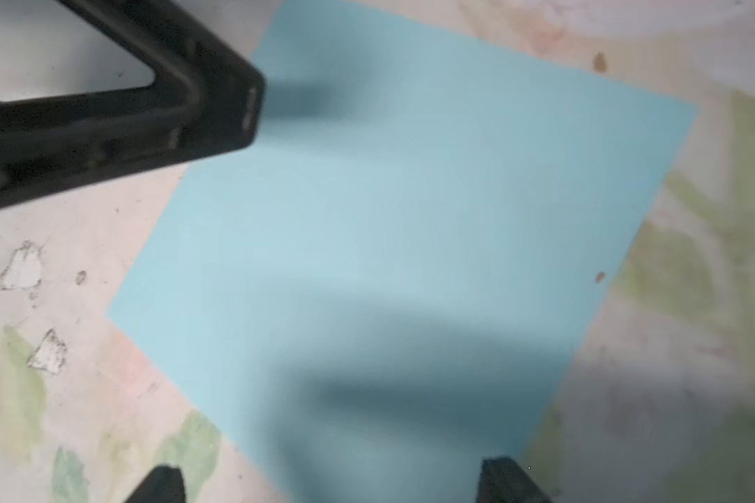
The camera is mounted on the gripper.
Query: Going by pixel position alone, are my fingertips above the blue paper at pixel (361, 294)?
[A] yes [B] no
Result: B
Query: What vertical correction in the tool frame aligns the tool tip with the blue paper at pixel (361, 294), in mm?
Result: up 17 millimeters
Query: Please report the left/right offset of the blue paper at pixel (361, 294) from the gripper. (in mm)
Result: right 10 millimeters
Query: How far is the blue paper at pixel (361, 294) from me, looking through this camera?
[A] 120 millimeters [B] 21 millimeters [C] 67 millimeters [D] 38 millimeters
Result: A
